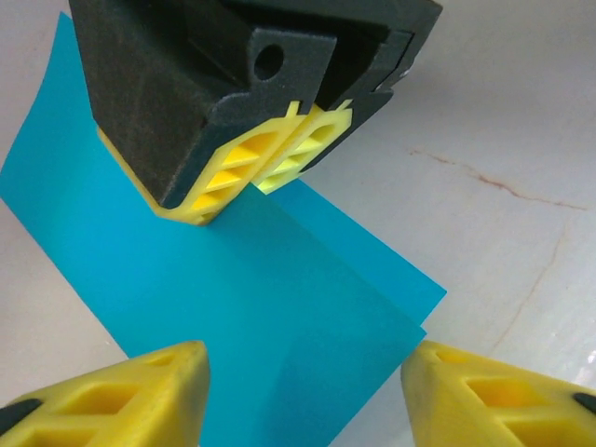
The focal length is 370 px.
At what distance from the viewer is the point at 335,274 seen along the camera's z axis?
9.0 cm

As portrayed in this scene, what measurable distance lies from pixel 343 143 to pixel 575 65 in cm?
8.0

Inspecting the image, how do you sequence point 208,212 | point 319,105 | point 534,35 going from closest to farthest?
1. point 319,105
2. point 208,212
3. point 534,35

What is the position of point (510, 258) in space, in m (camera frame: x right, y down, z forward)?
(0.068, 0.011, 0.116)

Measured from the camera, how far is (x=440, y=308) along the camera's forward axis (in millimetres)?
119

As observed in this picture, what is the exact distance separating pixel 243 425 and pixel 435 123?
0.119 m

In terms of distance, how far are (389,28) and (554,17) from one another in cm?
9.6

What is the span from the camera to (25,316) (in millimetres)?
173

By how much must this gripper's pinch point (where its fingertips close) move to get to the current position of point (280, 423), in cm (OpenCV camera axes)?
(-0.7, 2.4, 1.3)

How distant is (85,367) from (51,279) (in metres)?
0.045

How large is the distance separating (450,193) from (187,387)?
3.92 inches

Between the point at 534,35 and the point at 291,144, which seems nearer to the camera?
the point at 291,144

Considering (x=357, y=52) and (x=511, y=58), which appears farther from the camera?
(x=511, y=58)

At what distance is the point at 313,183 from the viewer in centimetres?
14.0

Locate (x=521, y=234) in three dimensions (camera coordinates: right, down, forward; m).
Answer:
(0.071, 0.004, 0.116)

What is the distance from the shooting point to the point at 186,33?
0.064 m

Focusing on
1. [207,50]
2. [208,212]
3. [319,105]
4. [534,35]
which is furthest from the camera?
[534,35]

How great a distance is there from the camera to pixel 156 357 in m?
0.081

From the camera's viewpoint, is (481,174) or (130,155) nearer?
(130,155)

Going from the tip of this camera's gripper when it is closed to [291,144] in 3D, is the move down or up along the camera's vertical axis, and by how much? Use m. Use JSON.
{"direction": "up", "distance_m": 0.053}

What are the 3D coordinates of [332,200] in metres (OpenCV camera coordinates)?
(0.013, -0.008, 0.136)

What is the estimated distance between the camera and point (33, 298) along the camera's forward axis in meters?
0.173

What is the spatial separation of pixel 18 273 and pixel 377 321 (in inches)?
7.16

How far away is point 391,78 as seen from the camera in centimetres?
8.5

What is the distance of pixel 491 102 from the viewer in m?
0.125

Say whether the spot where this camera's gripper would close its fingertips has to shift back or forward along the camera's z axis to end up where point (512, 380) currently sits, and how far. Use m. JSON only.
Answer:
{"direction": "back", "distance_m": 0.024}

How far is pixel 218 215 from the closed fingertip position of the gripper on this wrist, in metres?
0.049
